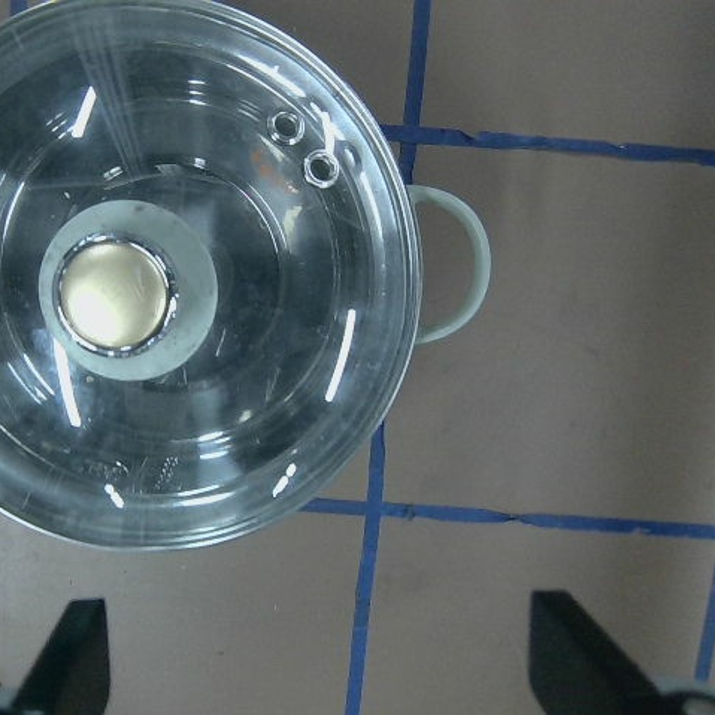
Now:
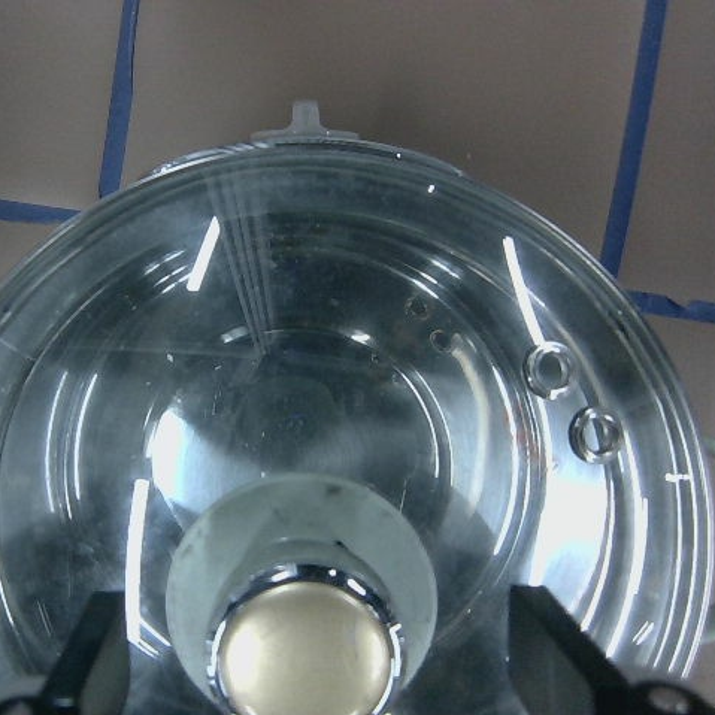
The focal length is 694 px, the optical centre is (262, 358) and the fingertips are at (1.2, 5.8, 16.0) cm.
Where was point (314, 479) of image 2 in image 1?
[127, 203]
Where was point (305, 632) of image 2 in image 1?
[111, 274]
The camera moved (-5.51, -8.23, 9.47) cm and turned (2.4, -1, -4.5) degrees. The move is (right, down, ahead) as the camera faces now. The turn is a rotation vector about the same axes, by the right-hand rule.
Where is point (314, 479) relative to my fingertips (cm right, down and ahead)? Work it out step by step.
In image 1: (127, 203)
Lens distortion: small
Corrected for the turn = (127, 203) rotated by (-2.4, 1, 4.5) degrees = (152, 224)
Disparity in y = 224 - 479 = -255 px
Pixels from centre = 224 - 358 = -134 px
Depth = (focal length × move down - pixels from centre × move ahead) / disparity = (694 × (-8.23) - (-134) × 9.47) / (-255) = (-5711.62 - (-1268.98)) / (-255) = -4442.64 / (-255) = 17.4 cm
Right of the camera = (x - centre x) × depth / focal length = (314 - 262) × 17.4 / 694 = 1.3 cm
Down from the camera = (y - centre y) × depth / focal length = (479 - 358) × 17.4 / 694 = 3.0 cm
Offset = (right, down, depth) - fingertips = (1.3, 3.0, 17.4) - (1.2, 5.8, 16.0) = (0.1, -2.8, 1.4) cm
Between the fingers? no
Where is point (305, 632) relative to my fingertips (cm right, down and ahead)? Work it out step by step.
In image 1: (111, 274)
Lens distortion: small
Corrected for the turn = (111, 274) rotated by (-2.4, 1, 4.5) degrees = (130, 293)
Disparity in y = 293 - 632 = -339 px
Pixels from centre = 293 - 358 = -65 px
Depth = (focal length × move down - pixels from centre × move ahead) / disparity = (694 × (-8.23) - (-65) × 9.47) / (-339) = (-5711.62 - (-615.55)) / (-339) = -5096.07 / (-339) = 15.0 cm
Right of the camera = (x - centre x) × depth / focal length = (305 - 262) × 15.0 / 694 = 0.9 cm
Down from the camera = (y - centre y) × depth / focal length = (632 - 358) × 15.0 / 694 = 5.9 cm
Offset = (right, down, depth) - fingertips = (0.9, 5.9, 15.0) - (1.2, 5.8, 16.0) = (-0.3, 0.1, -1.0) cm
Between the fingers? yes
